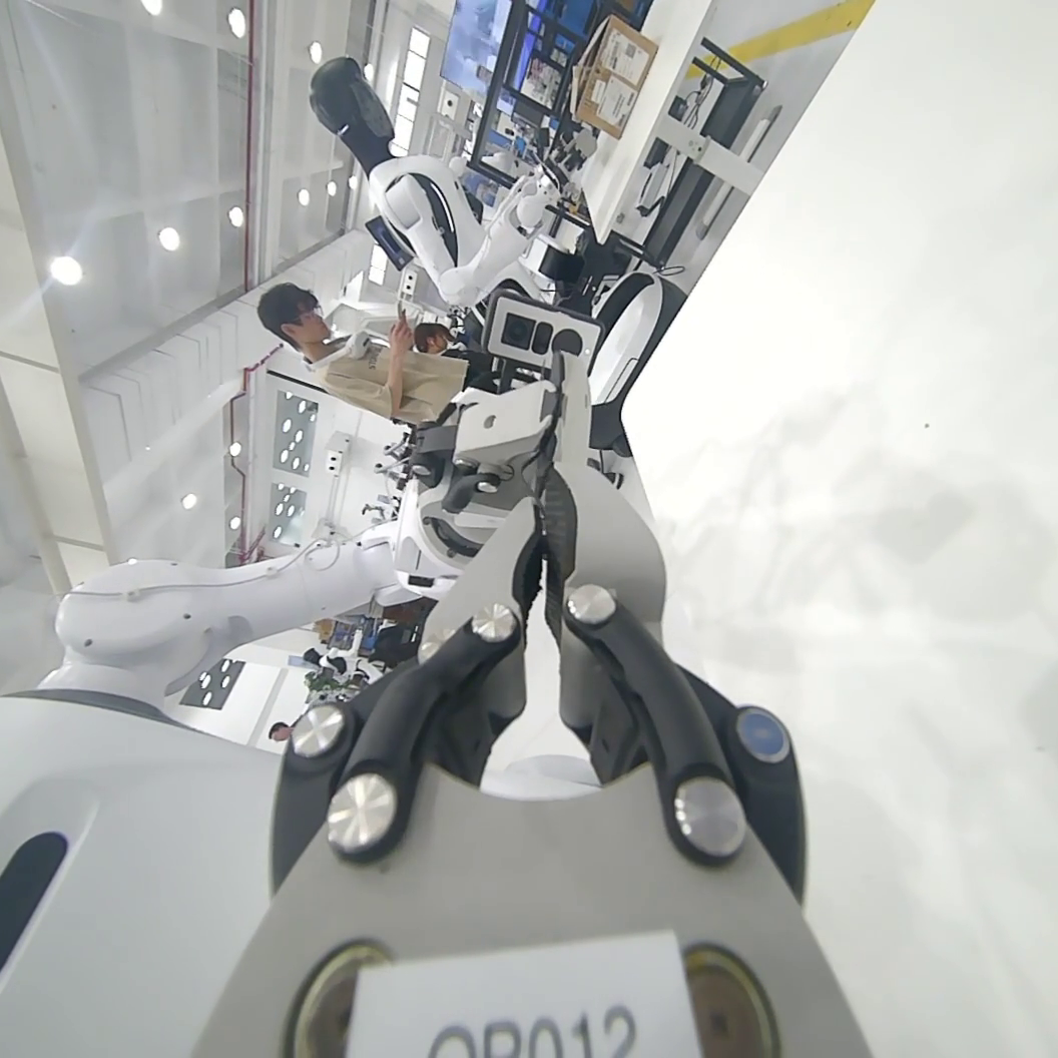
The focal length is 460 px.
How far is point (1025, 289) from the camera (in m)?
0.20
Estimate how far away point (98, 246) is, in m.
3.31
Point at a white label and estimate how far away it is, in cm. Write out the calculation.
Pixel: (613, 997)
Edge pixels: (355, 994), (687, 994)
Apparent size = 687 − 355 = 332 px
Real size ≈ 3.2 cm
Depth = focal length × real size ÷ apparent size = 460 × 3.2 ÷ 332 = 4.4 cm
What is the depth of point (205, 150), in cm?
383.2
